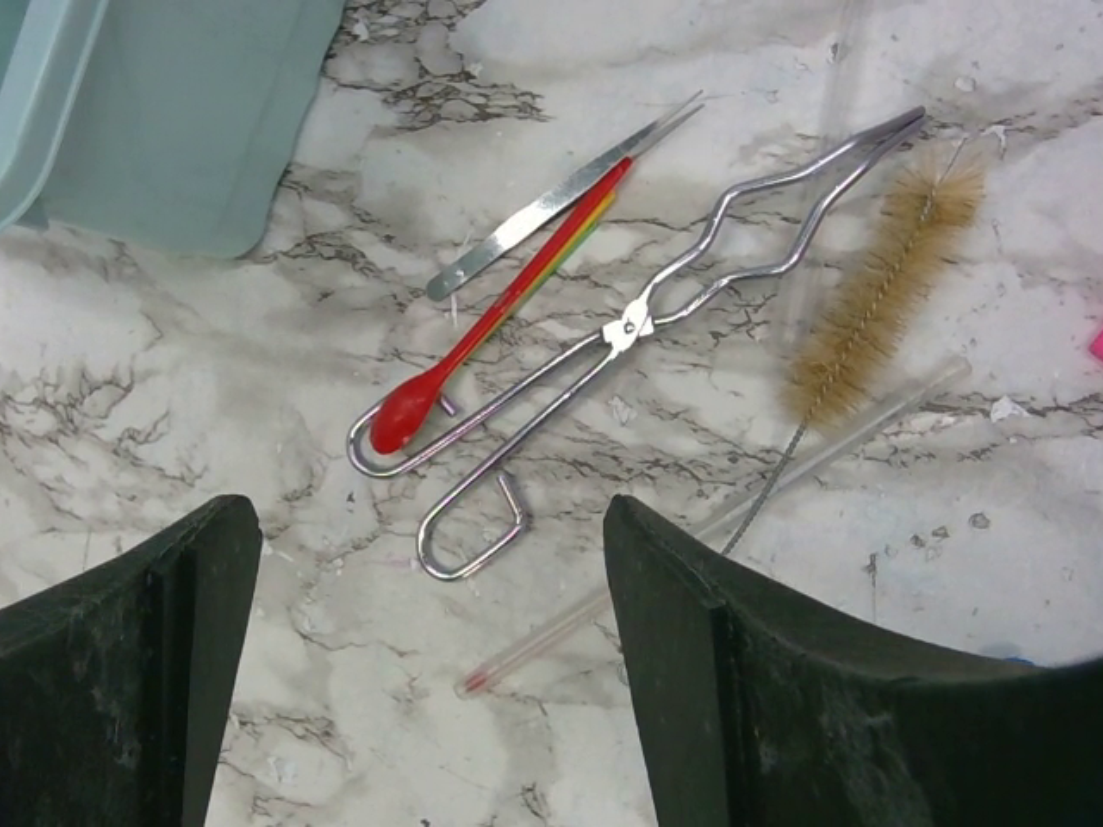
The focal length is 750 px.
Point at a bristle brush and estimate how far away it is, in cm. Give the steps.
Pixel: (929, 207)
Endpoints: (744, 533), (955, 162)
Apparent size = √((955 − 744)² + (533 − 162)²) = 427 px
True size ≈ 14.3 cm
Distance from the camera = focal length × true size ÷ apparent size = 750 × 14.3 ÷ 427 = 25.1 cm
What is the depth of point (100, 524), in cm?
34.6
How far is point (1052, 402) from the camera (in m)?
0.237
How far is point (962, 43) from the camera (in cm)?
24.7
